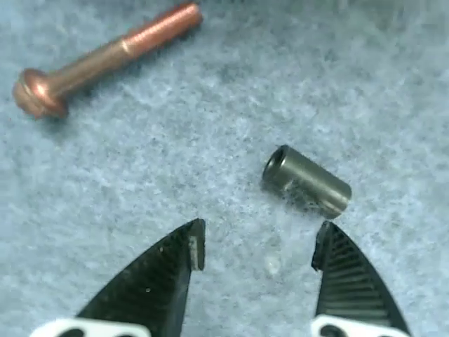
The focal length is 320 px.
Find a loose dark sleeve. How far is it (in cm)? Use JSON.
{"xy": [306, 183], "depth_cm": 13.0}
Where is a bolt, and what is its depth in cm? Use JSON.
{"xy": [106, 60], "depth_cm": 11.5}
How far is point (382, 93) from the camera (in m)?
0.126
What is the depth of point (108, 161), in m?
0.138
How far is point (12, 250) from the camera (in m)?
0.157
